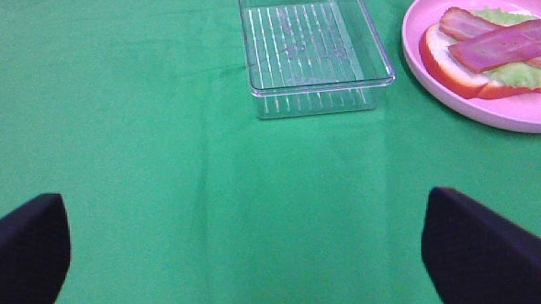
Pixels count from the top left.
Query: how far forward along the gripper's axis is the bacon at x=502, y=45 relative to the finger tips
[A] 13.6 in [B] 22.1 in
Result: A
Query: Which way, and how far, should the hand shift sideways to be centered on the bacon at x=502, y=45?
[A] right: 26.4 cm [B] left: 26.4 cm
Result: A
